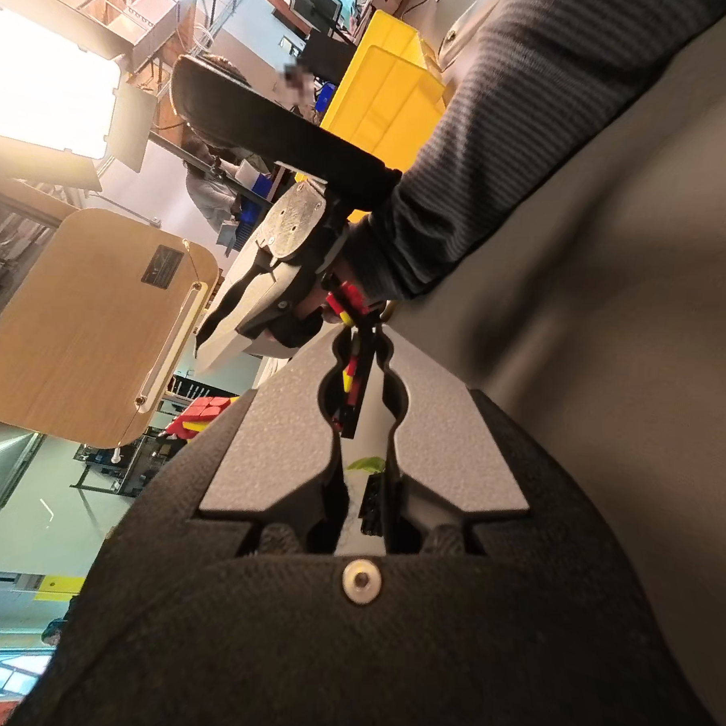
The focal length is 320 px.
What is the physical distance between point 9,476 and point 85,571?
1.80m

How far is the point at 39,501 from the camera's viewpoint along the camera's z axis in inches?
188.86

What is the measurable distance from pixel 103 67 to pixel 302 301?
0.88m

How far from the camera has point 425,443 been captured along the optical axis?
7.9 centimetres

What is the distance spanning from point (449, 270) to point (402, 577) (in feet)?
0.69

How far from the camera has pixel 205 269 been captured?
534 mm

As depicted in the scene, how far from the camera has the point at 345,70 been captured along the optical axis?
1.83 metres

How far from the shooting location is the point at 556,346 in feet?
0.45

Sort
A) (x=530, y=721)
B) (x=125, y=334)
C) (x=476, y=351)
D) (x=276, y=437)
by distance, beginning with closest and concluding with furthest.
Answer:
(x=530, y=721) → (x=276, y=437) → (x=476, y=351) → (x=125, y=334)

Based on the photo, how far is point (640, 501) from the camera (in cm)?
9.5

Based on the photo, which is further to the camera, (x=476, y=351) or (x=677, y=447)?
(x=476, y=351)

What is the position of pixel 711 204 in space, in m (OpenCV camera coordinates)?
(0.118, -0.054, 0.108)

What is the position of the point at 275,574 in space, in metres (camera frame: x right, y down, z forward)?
(-0.014, 0.033, 0.051)

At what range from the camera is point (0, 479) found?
4543 millimetres

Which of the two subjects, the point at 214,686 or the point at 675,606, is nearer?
the point at 214,686

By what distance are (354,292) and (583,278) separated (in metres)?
0.10

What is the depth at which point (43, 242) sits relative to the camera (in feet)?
11.35

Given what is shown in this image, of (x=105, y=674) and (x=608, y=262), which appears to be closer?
(x=105, y=674)

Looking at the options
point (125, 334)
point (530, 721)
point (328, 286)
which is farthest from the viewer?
point (125, 334)

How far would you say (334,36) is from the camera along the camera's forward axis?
2229 mm

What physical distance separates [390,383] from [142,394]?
0.48 meters

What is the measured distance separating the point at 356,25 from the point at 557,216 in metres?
3.99

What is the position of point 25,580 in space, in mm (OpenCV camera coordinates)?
(-4648, 2982, 4538)
